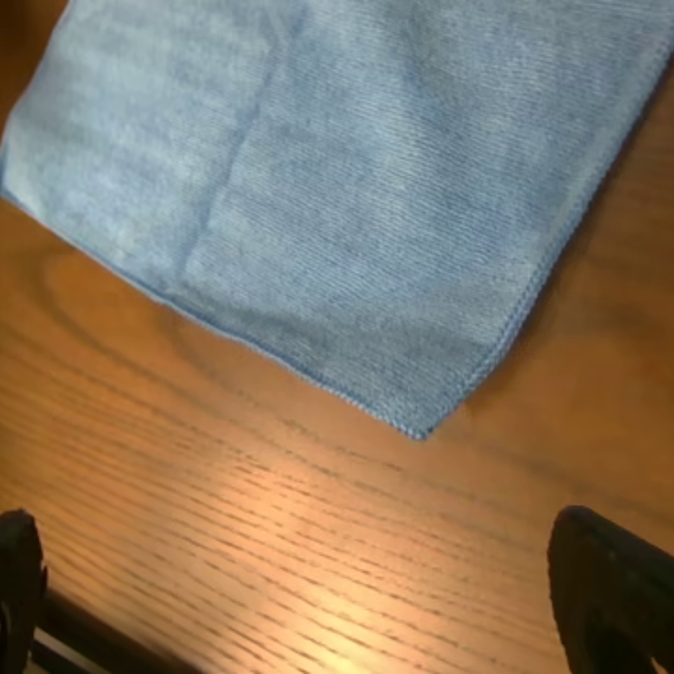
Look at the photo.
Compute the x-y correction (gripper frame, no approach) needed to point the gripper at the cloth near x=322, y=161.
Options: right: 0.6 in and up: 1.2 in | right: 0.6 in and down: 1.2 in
right: 0.6 in and up: 1.2 in

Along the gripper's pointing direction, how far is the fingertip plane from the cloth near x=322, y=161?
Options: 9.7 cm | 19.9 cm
19.9 cm

